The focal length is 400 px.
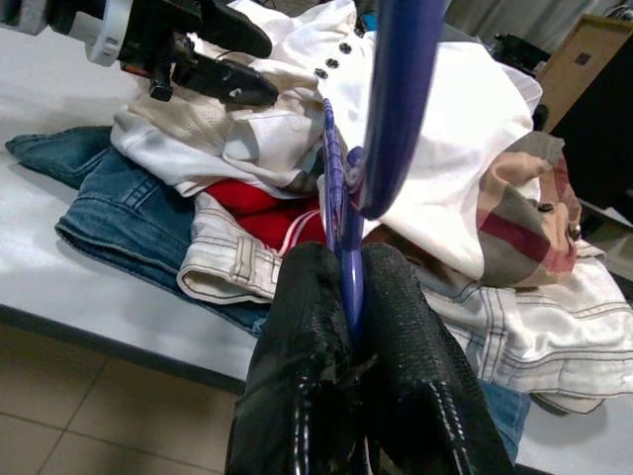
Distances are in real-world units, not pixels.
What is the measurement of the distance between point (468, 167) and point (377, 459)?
0.273m

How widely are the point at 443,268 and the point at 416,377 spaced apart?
0.258 meters

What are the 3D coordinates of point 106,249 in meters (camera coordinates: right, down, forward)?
(-0.138, 0.009, 0.257)

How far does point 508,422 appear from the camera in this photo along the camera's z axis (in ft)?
0.805

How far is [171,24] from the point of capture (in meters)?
0.224

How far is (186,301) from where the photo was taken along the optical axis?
261mm

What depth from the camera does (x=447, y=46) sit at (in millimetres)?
345

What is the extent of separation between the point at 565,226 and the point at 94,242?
1.126ft

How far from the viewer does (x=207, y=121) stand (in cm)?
30.9

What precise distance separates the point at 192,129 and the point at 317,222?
126 mm

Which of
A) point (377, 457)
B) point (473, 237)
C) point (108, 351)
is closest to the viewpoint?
point (377, 457)

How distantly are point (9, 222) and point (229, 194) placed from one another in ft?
0.463

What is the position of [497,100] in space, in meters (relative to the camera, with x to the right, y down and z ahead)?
(0.149, -0.113, 0.330)

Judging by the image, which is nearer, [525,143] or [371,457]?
[371,457]

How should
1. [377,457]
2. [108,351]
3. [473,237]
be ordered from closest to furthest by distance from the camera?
1. [377,457]
2. [108,351]
3. [473,237]

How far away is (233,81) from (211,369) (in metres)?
0.180

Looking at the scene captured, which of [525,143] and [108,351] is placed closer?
[108,351]

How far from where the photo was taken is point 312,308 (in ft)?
0.212

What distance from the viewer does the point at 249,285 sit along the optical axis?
241mm

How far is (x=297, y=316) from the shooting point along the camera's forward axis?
6.4 centimetres

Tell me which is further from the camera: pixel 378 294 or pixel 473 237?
pixel 473 237

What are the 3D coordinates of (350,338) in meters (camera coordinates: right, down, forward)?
(0.006, 0.018, 0.068)

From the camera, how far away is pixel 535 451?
0.284 meters
